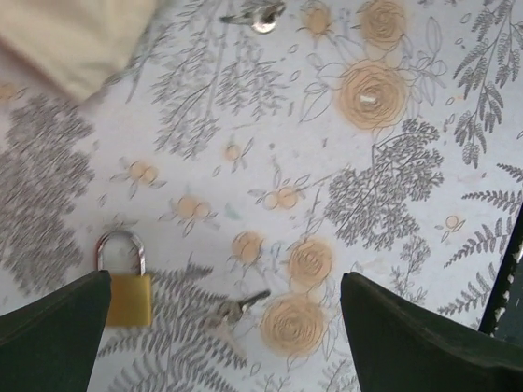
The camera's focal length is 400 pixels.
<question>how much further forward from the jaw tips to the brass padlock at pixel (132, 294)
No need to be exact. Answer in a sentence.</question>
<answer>I'd say 0.04 m.</answer>
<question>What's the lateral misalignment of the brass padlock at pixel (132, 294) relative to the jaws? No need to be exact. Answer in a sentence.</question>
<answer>That's 0.06 m left.</answer>
